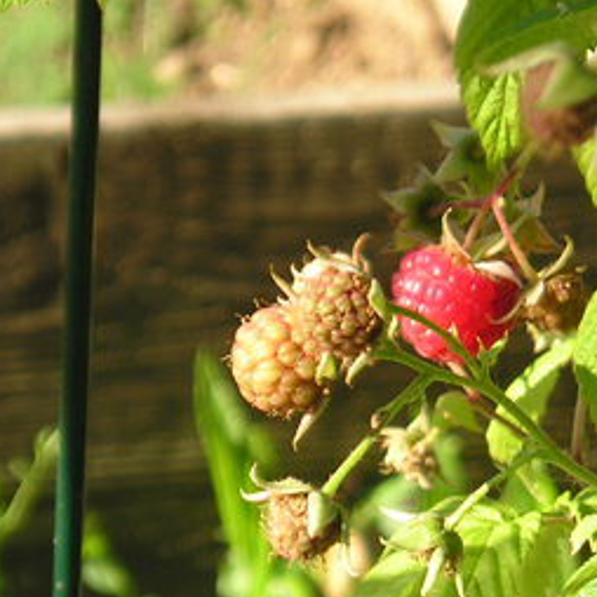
Could you work out the distance between point <508, 532> and the ripe red raspberry at <454, 299>?
1: 2.5 cm
2: 4.7 cm
2
What depth would a depth sensor at the camera report for the green stem at <506, 407>?
1: 15.3 cm
2: 32.3 cm
2
Could you work out the distance between the green stem at <506, 407> and point <421, 226>?
1: 10.3 cm
2: 5.1 cm
2
How far is the ripe red raspberry at <454, 299> from me, looking through this camera?
1: 23.0 cm
2: 33.9 cm
3: 49.9 cm
4: 73.6 cm
2
i need the depth for point <337, 280>
1: 14.1 cm
2: 29.8 cm
2
distance from camera to point <508, 532>?
1: 35.7 cm
2: 61.0 cm
1
Say which is nearer to the lens: point <257, 384> or point <421, 226>.
1: point <421, 226>
2: point <257, 384>
2
Estimate the distance that separates point <337, 280> and point <257, 384>.
1: 1.0 cm
2: 0.5 cm
3: 2.0 cm
3
